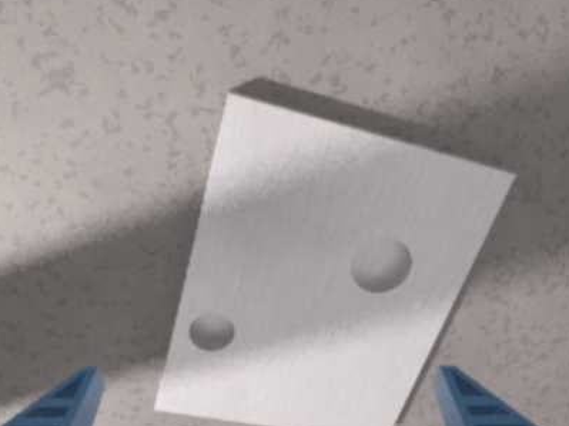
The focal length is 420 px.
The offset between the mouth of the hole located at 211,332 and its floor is 0.007 m.
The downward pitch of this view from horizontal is 69 degrees.
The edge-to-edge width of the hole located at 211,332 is 0.020 m.
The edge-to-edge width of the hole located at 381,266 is 0.026 m.
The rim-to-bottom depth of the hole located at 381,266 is 0.007 m.
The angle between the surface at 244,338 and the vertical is 90 degrees.
